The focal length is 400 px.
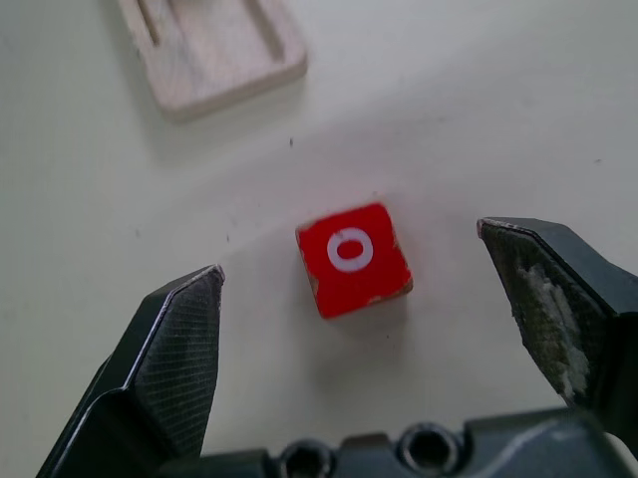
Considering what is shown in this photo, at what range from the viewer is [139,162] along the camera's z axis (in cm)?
13.1

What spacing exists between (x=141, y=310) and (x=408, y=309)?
0.07 m

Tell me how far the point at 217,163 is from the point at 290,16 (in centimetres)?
6.5

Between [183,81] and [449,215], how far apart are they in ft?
0.34

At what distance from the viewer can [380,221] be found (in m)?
0.12

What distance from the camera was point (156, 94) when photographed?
0.14 m

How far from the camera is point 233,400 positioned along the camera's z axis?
0.11m

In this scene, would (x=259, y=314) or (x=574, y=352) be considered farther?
(x=259, y=314)

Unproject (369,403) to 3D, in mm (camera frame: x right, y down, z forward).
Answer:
(16, 46, 110)

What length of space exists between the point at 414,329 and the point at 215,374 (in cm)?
5.8

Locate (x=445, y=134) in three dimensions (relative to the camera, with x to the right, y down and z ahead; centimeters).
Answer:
(4.5, -3.6, 13.6)

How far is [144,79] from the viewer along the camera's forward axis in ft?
0.46

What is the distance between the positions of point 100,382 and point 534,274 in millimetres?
80

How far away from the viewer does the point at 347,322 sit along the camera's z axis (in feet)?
0.38

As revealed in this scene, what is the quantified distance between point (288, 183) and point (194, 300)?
5.7 cm

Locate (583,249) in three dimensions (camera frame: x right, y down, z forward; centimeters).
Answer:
(4.9, 0.2, 7.1)

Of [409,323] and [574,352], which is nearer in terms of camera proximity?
[574,352]

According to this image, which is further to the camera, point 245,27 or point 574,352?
point 245,27

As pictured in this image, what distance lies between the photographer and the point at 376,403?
110 mm

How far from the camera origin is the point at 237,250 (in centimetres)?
12.3

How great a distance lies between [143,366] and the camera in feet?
0.21
